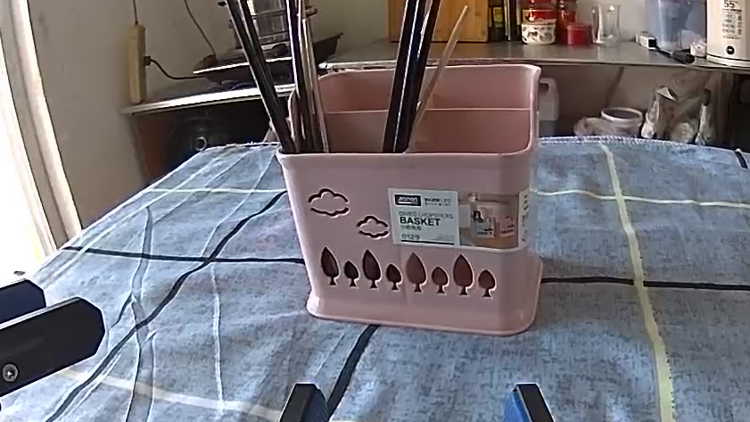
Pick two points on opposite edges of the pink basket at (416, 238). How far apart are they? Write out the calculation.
True size ~ 14.0 cm
Edge pixels: (290, 201), (531, 199)
Size in pixels = sqrt((531 - 290)**2 + (201 - 199)**2) = 241 px
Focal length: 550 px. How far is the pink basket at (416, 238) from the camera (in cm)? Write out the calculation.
Depth = focal length * true size / size in pixels = 550 * 14.0 / 241 = 32.0 cm
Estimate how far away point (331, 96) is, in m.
0.362
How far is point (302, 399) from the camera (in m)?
0.111
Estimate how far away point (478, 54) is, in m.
1.291
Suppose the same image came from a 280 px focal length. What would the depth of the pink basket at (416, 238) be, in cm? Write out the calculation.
Depth = focal length * true size / size in pixels = 280 * 14.0 / 241 = 16.3 cm
